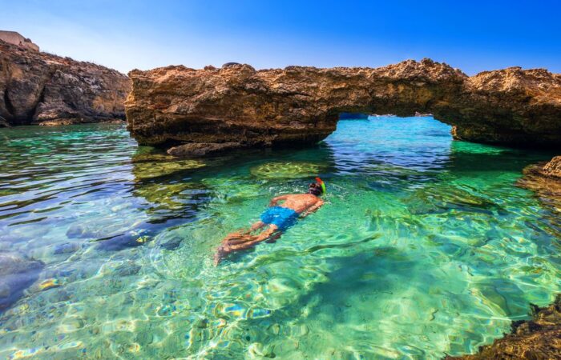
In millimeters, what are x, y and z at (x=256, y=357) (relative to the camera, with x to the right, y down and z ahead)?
(-187, 1407, 2170)

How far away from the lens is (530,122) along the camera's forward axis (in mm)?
10258

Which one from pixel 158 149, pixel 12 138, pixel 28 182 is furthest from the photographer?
pixel 12 138

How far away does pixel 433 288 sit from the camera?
9.61ft

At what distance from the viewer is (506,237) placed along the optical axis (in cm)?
401

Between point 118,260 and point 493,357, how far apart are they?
396cm

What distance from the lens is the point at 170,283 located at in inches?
119

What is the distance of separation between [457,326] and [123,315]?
3062 millimetres

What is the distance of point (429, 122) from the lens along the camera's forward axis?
169 feet

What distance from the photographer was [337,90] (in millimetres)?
10406

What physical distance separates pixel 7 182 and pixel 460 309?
9.93 metres

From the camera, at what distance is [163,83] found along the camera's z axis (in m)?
10.8

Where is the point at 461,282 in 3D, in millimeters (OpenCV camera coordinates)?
(1998, 1138, 3027)

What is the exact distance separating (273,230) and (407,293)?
2007mm

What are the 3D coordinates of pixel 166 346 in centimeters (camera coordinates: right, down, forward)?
(-95, 138, 227)

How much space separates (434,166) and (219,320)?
907 cm

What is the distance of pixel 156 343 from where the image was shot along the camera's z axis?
2303 mm

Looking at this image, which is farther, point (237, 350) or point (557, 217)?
point (557, 217)

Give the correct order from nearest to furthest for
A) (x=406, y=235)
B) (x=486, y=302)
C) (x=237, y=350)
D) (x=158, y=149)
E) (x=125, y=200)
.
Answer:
(x=237, y=350) → (x=486, y=302) → (x=406, y=235) → (x=125, y=200) → (x=158, y=149)

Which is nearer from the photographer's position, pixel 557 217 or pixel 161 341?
pixel 161 341

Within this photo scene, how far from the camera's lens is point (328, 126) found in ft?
39.2

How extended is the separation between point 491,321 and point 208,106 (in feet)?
34.7

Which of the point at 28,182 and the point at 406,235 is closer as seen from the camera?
the point at 406,235
